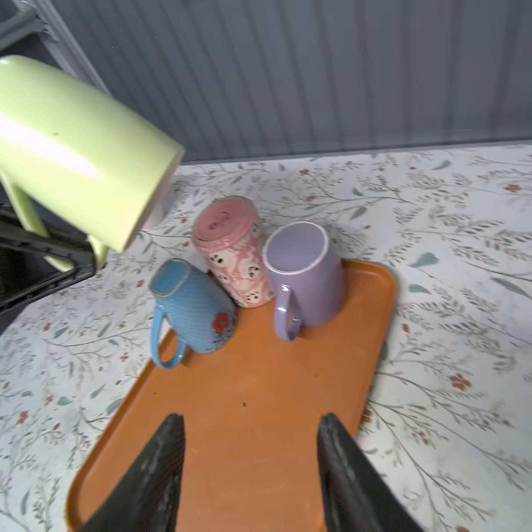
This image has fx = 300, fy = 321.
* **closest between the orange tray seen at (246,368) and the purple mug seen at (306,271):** purple mug
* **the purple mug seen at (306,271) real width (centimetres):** 8.2
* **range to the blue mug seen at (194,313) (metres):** 0.346
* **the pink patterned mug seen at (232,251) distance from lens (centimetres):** 33.4
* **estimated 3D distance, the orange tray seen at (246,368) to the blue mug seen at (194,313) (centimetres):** 8.7
